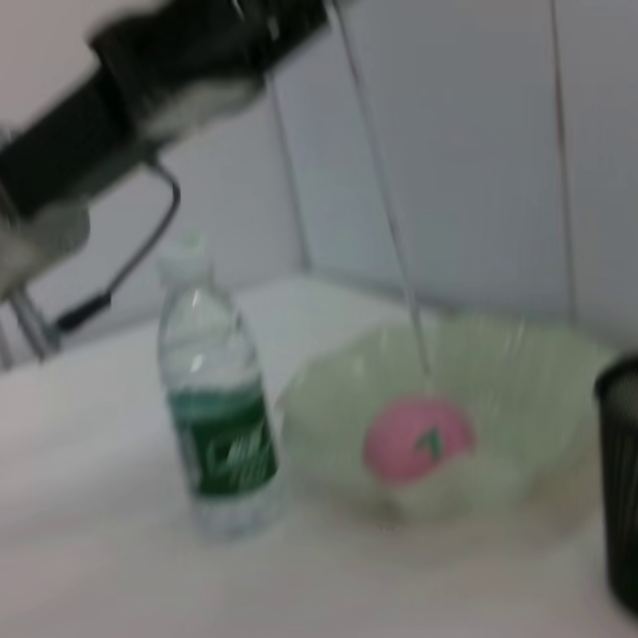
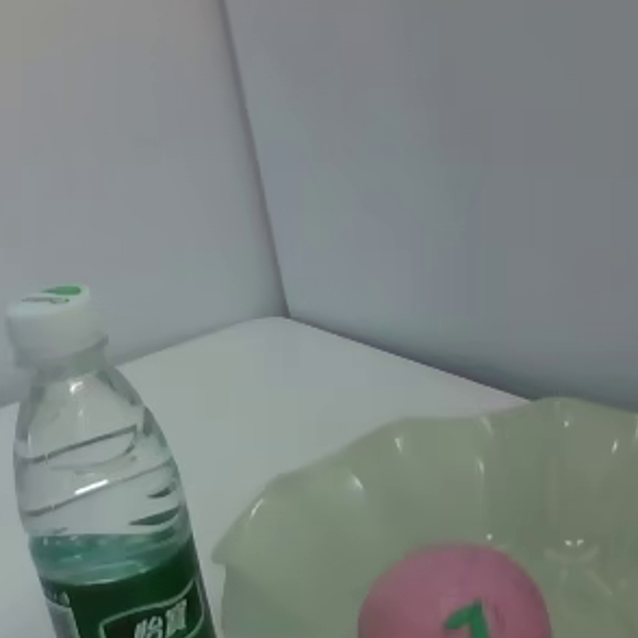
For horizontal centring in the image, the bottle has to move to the right.
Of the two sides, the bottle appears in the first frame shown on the left.
